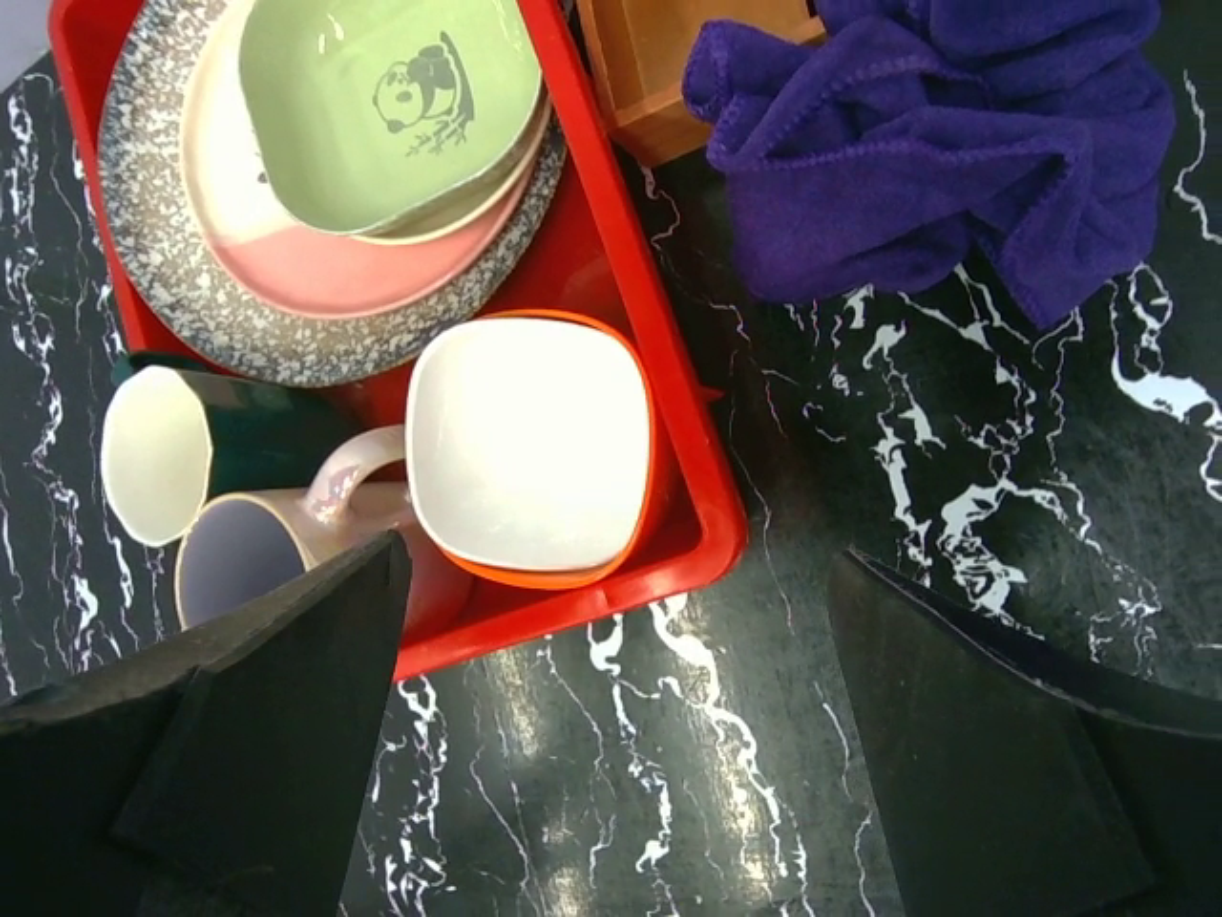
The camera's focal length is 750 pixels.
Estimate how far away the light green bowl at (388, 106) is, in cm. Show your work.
Physical size ≈ 13.5 cm
Edges: (251, 117), (529, 117)
Apparent size = 529 - 251 = 278 px
Depth = focal length · physical size / apparent size = 750 · 13.5 / 278 = 36.4 cm
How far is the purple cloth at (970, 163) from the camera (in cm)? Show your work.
Physical size ≈ 15.0 cm
Edges: (711, 163), (1159, 163)
Apparent size = 1159 - 711 = 448 px
Depth = focal length · physical size / apparent size = 750 · 15.0 / 448 = 25.1 cm
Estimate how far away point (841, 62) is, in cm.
26.1
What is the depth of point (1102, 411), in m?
0.285
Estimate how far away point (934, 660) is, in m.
0.098
